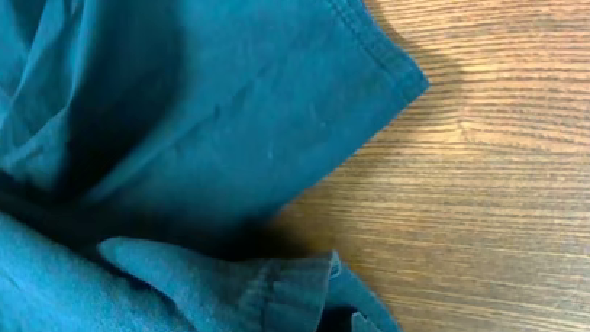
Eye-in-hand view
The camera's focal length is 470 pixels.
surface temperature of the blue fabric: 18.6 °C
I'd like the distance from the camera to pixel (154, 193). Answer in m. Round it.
0.25m
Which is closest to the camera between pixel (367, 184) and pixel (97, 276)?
pixel (97, 276)
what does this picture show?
a crumpled piece of teal-blue fabric with stitched edges lies on a wooden surface with visible grain.
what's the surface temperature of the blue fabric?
the blue fabric's surface temperature is 18.6 °c.
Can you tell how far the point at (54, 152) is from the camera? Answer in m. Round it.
0.26m
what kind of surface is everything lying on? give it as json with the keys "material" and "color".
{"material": "wood", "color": "brown"}
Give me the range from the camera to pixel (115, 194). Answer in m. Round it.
0.26m
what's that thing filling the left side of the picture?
it's a rumpled piece of blue fabric, maybe a garment.
